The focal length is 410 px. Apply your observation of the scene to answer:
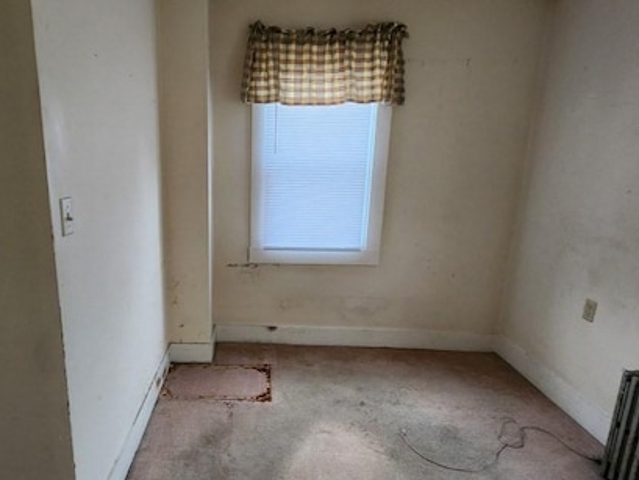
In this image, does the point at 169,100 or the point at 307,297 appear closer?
the point at 169,100

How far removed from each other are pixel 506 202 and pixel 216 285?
2.07 meters

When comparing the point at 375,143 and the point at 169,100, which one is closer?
the point at 169,100

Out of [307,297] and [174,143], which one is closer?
[174,143]

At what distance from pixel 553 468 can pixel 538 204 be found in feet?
4.95

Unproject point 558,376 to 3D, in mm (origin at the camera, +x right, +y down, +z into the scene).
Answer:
(1341, 786, 2702)

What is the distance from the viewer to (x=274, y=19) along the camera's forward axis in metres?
2.58

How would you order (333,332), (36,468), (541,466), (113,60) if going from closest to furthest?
(36,468), (113,60), (541,466), (333,332)

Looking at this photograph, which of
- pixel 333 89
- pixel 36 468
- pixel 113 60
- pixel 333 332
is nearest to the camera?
pixel 36 468

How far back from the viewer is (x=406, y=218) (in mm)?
2993

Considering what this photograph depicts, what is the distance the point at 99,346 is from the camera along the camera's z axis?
1.42m

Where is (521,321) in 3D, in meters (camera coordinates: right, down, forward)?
(1.29, 0.54, 3.04)

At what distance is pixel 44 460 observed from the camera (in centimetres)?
121

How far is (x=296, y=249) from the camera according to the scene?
2928 mm

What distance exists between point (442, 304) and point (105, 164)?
2.52m

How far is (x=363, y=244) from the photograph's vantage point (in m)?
2.98

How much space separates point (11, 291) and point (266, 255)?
1.90 metres

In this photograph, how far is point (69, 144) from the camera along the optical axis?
1143 mm

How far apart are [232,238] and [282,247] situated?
1.18 ft

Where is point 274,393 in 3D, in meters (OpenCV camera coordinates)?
(-0.29, 0.92, 2.49)

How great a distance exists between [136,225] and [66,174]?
0.76m

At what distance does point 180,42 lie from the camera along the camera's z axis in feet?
7.39

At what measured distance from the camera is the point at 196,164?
2.40 m
